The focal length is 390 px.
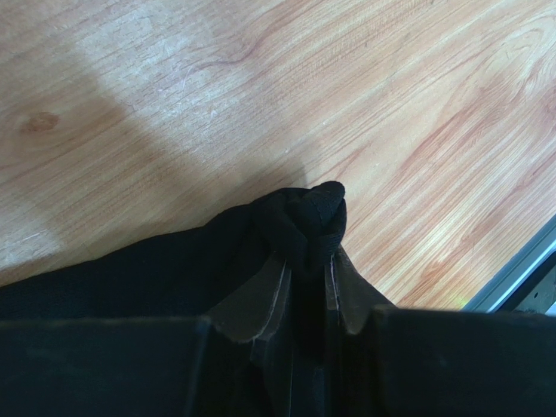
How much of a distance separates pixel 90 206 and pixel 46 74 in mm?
38

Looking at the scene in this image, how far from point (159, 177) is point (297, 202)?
46 millimetres

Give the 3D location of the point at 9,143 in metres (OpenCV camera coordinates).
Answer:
(-0.069, -0.017, 0.105)

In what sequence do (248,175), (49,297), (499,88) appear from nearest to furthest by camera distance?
1. (49,297)
2. (248,175)
3. (499,88)

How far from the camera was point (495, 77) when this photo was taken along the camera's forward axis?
19.7cm

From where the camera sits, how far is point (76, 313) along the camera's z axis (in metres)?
0.126

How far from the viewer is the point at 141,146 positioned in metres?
0.121

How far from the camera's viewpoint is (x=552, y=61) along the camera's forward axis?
0.218 metres

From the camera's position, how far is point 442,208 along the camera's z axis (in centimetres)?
22.0

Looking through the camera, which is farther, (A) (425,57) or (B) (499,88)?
(B) (499,88)

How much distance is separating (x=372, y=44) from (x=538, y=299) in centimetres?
32.3

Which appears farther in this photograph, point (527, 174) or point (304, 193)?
point (527, 174)

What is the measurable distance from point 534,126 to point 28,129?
10.62 inches

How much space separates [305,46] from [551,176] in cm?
25.0

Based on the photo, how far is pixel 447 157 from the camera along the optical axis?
20.2 cm

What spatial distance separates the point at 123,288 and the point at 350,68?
0.380ft

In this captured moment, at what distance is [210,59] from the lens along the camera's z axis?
0.396ft

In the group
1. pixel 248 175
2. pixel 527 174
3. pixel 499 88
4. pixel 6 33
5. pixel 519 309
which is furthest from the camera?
pixel 519 309

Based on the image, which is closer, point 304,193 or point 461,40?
point 304,193

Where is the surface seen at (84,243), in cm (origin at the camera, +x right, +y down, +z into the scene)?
(-6.0, 1.1, 12.5)

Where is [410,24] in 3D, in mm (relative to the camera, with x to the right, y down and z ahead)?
(55, -76, 154)

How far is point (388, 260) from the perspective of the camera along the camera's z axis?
213 millimetres

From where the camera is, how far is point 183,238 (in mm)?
139
